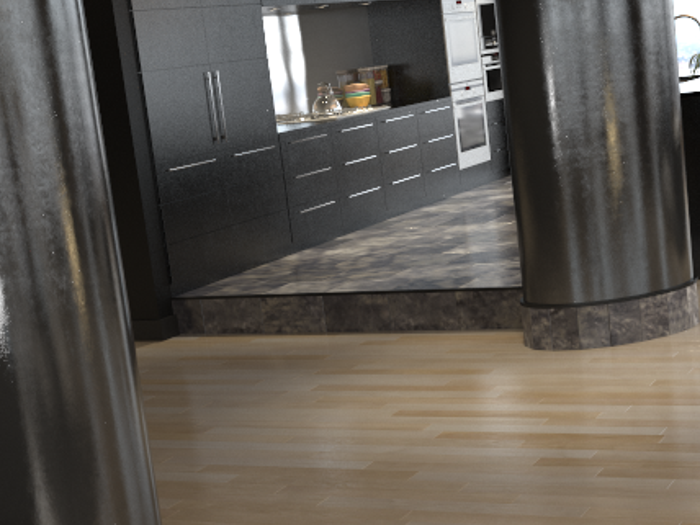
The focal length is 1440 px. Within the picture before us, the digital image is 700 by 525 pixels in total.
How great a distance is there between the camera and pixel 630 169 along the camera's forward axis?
22.1ft

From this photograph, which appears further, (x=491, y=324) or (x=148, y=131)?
(x=148, y=131)

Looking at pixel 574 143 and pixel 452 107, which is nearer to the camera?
pixel 574 143

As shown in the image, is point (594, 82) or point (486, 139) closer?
point (594, 82)

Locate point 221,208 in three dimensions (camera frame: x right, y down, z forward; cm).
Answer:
(-79, -33, 894)

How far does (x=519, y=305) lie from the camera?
24.4 ft

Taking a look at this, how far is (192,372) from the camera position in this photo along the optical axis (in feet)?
24.3

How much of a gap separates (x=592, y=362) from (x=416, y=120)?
517 centimetres

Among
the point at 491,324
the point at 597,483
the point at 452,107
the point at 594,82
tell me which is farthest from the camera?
the point at 452,107

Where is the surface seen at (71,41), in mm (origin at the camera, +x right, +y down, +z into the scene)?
(-673, -532, 3537)

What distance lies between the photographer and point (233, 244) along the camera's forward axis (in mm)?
9032

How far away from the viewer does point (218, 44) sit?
29.4ft

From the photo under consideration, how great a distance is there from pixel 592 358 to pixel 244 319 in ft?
7.79

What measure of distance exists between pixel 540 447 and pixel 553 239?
1.69 meters

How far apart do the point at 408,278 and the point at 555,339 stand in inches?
56.9

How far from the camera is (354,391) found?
6544 millimetres

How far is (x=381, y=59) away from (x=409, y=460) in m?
7.36

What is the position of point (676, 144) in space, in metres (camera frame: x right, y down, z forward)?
(1.56, -0.56, 6.89)

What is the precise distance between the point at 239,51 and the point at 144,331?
1.97 metres

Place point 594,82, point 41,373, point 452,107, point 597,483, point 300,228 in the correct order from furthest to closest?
point 452,107
point 300,228
point 594,82
point 597,483
point 41,373

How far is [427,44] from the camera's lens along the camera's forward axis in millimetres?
12076

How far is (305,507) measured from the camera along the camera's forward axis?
4.95 m

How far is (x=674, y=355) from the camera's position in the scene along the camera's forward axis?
6.48 meters
